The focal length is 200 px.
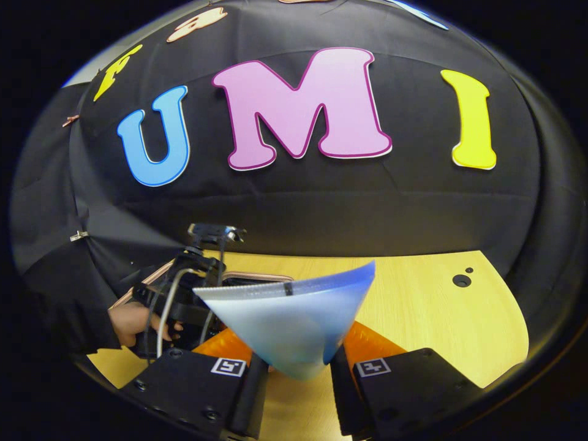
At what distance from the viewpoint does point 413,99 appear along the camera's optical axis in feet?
0.905

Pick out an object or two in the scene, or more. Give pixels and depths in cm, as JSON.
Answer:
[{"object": "pale blue squeeze tube", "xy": [289, 318], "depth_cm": 6.2}]

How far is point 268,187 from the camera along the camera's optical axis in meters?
0.458

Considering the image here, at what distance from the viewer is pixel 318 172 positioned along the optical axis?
0.413 metres

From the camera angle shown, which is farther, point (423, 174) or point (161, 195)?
point (161, 195)

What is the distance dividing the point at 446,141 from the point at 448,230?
274 mm

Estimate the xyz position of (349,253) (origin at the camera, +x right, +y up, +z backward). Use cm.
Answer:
(15.9, -10.6, -54.2)

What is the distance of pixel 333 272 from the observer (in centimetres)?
51.1

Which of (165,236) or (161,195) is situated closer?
(161,195)

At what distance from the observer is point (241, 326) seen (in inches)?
2.49

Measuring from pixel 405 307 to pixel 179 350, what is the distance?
0.431 meters

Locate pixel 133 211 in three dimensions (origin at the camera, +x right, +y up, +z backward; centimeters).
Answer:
(-58.1, 4.4, -53.3)

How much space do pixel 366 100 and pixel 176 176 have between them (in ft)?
1.690

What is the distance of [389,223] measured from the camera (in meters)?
0.451

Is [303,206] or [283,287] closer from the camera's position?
[283,287]

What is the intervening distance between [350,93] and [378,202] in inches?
11.13

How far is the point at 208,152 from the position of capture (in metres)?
0.426

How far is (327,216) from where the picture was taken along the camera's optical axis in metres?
0.478
